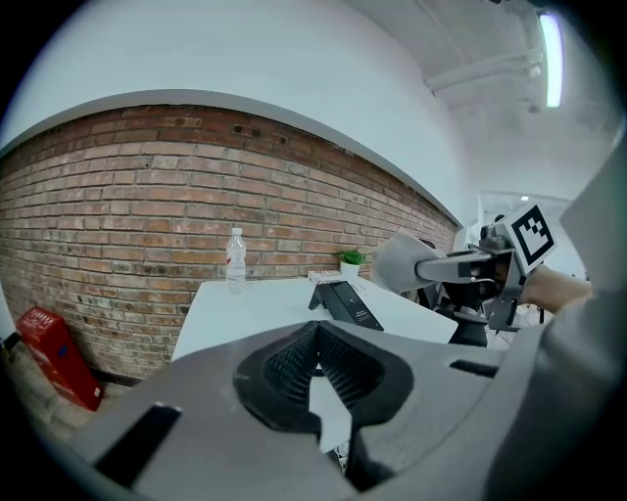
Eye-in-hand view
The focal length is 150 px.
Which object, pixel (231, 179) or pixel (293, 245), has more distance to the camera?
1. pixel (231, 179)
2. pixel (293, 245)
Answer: 2
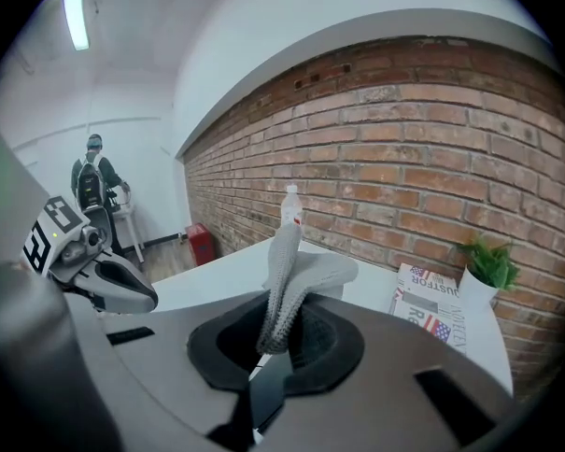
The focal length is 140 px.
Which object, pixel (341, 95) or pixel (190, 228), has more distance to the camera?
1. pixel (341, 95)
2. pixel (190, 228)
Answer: 2
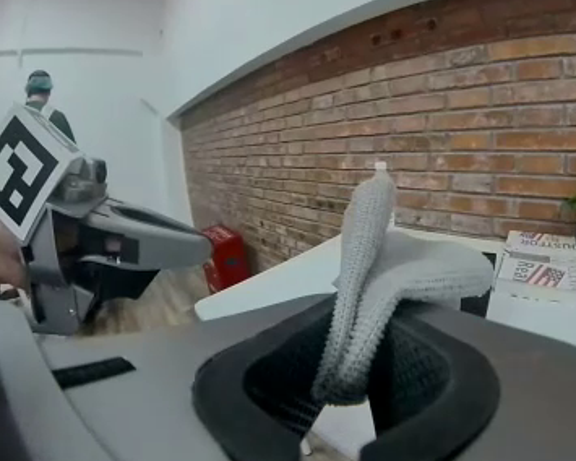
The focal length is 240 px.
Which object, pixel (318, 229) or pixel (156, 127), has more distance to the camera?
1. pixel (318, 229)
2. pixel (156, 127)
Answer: 2
